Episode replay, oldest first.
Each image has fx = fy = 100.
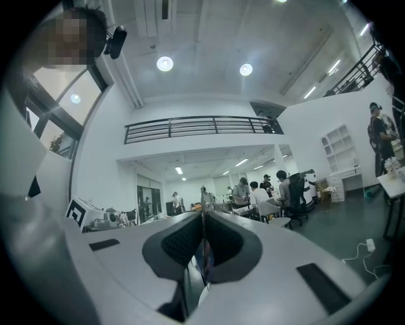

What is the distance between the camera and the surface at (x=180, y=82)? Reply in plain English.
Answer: Along the camera's viewing axis, the surface at (x=180, y=82) is 309 cm out.
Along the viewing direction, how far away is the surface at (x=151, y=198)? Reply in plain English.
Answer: The distance from the camera to the surface at (x=151, y=198) is 516 cm.
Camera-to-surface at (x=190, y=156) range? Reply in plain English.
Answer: Seen from the camera, the surface at (x=190, y=156) lies at a depth of 395 cm.
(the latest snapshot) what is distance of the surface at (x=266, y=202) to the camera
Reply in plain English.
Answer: Seen from the camera, the surface at (x=266, y=202) lies at a depth of 168 cm.
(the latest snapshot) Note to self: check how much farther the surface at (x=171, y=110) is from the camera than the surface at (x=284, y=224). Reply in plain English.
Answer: The depth of the surface at (x=171, y=110) minus the depth of the surface at (x=284, y=224) comes out to 236 cm.
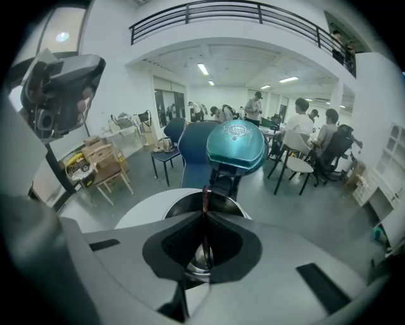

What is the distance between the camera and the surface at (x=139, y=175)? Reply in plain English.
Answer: Along the camera's viewing axis, the surface at (x=139, y=175) is 163 cm out.
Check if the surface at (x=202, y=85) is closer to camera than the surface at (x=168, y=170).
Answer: Nope.
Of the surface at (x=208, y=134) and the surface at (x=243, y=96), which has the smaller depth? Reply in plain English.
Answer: Comparing the surface at (x=208, y=134) with the surface at (x=243, y=96), the nearer to the camera is the surface at (x=208, y=134).
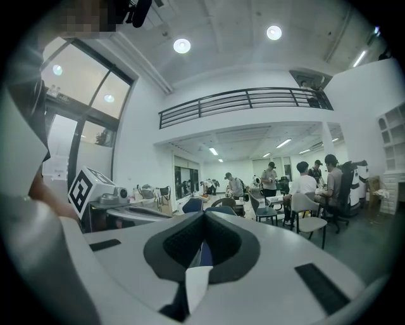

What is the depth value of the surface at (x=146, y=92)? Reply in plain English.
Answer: The surface at (x=146, y=92) appears at a camera distance of 276 cm.
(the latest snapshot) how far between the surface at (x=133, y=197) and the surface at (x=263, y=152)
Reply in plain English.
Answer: From the surface at (x=133, y=197) to the surface at (x=263, y=152) it is 696 cm.
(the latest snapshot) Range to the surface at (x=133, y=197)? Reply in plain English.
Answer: The distance from the camera to the surface at (x=133, y=197) comes out to 184 cm.
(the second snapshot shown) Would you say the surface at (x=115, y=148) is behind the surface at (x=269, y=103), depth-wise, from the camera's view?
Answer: Nope.
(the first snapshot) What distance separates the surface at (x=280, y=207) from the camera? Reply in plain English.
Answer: In camera coordinates, the surface at (x=280, y=207) has a depth of 148 cm.
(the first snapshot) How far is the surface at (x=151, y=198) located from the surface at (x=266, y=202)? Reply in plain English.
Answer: The distance from the surface at (x=151, y=198) to the surface at (x=266, y=202) is 578 cm.
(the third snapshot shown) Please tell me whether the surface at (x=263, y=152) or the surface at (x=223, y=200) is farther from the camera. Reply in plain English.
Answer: Comparing how far the surface at (x=263, y=152) and the surface at (x=223, y=200) are from the camera, the farther is the surface at (x=263, y=152).
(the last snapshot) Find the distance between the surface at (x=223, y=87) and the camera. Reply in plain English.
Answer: The distance from the camera to the surface at (x=223, y=87) comes out to 290 cm.
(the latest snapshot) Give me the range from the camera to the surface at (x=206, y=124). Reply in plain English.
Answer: The scene depth at the surface at (x=206, y=124) is 266 cm.
